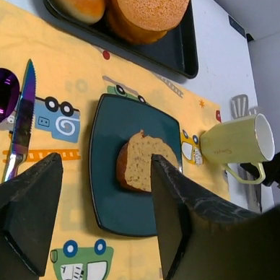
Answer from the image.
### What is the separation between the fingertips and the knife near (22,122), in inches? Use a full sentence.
Measured from the fingertips, the knife near (22,122) is 7.2 inches away.

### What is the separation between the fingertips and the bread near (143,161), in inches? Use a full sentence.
Measured from the fingertips, the bread near (143,161) is 9.1 inches away.

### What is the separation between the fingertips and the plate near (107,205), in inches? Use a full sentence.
Measured from the fingertips, the plate near (107,205) is 7.9 inches away.

